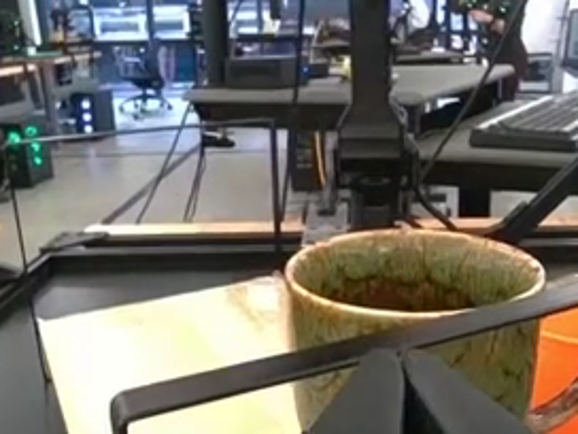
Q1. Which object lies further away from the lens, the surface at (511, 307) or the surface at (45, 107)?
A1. The surface at (45, 107)

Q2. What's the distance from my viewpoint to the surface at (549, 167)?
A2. 984 millimetres

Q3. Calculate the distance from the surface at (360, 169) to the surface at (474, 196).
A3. 399 millimetres

